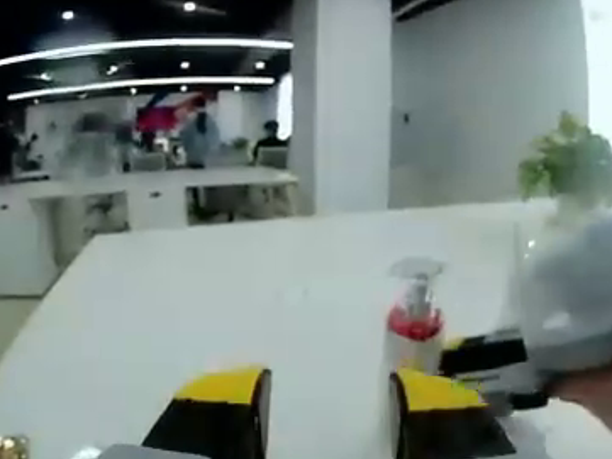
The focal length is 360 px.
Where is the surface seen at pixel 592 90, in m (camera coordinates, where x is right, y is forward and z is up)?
(1.864, 1.664, 0.891)

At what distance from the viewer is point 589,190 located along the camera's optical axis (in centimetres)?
81.0

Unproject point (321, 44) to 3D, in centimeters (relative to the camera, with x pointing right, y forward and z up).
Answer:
(10.4, 260.8, 147.3)

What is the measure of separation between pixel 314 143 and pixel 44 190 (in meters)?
2.195

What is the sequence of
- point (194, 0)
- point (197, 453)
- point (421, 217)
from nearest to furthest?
point (197, 453) → point (421, 217) → point (194, 0)

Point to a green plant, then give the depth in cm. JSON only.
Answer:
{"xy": [570, 165], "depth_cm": 84.6}

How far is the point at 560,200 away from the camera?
891 mm

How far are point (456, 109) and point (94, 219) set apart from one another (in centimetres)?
392.7

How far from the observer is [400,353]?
24.7 centimetres

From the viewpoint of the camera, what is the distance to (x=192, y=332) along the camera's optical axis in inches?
18.68

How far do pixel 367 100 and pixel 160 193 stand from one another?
1799 millimetres

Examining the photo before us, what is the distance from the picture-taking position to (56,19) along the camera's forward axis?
302.7 cm

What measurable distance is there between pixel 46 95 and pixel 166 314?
18.176 feet

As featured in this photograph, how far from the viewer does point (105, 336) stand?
445 mm

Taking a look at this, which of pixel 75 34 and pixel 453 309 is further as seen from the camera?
pixel 75 34

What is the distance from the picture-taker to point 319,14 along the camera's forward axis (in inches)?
99.86

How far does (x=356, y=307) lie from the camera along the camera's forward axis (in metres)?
0.554

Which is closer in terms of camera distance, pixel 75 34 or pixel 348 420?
pixel 348 420
